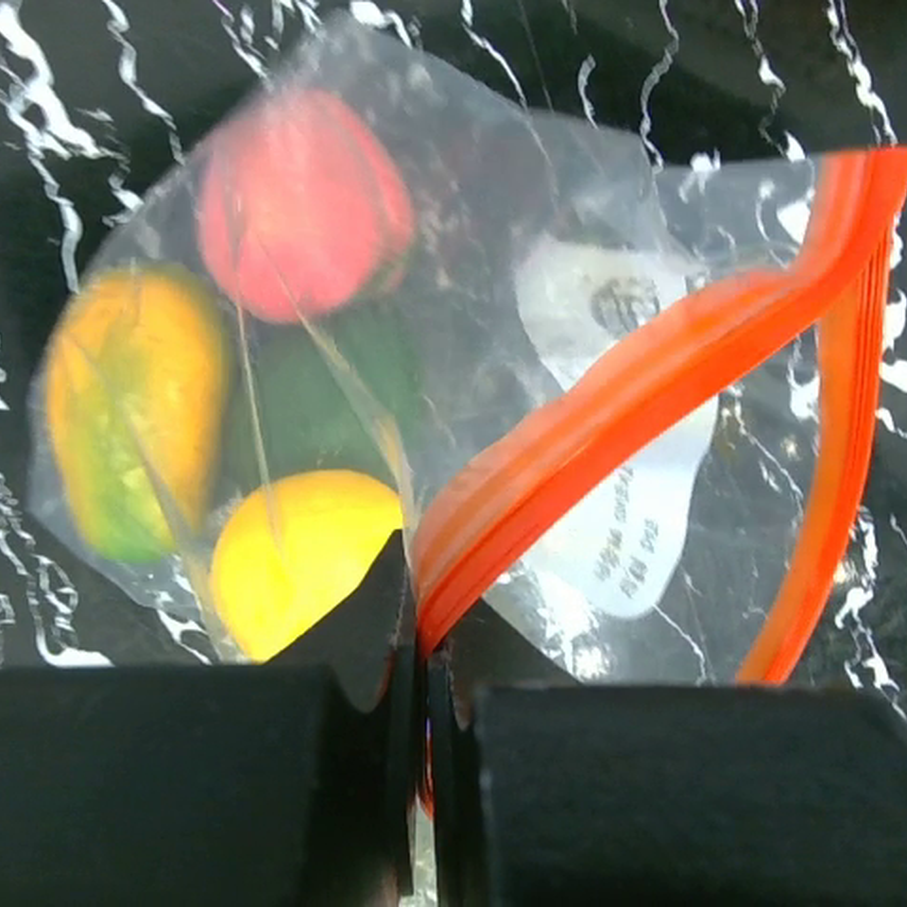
If a marble started at the red fruit at pixel x=305, y=208 and rolled straight toward the right edge of the photo, would it cross the photo's centre line?
yes
Treated as a south-up map, would the green fruit at pixel x=312, y=429 lie to the south of the red fruit at pixel x=305, y=208?
no
